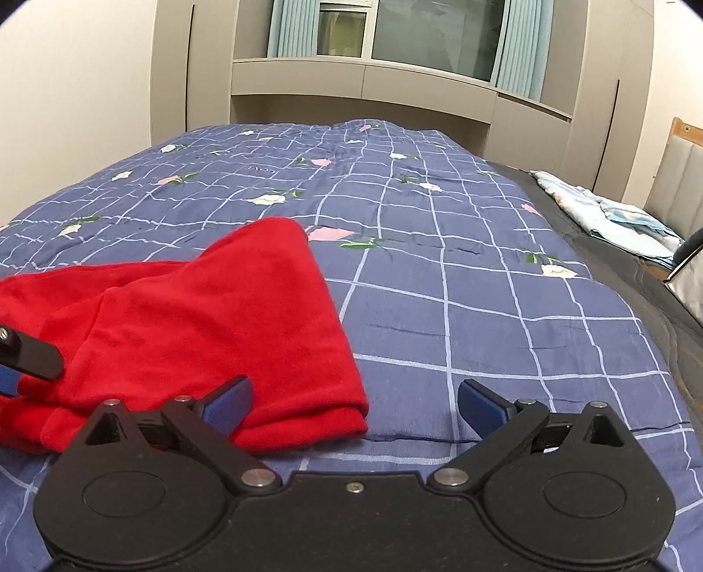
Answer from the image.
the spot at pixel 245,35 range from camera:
129 centimetres
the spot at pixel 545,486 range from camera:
5 centimetres
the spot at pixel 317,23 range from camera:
146 centimetres
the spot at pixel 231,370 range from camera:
15 centimetres
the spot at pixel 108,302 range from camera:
17 centimetres
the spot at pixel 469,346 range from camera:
20 centimetres
